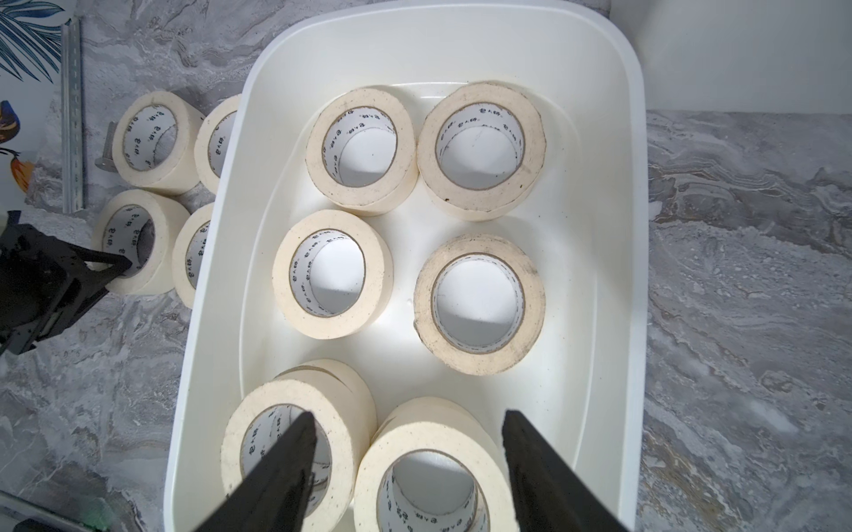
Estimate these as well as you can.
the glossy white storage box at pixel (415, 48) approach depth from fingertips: 0.300 meters
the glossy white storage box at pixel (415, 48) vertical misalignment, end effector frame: up 0.132 meters
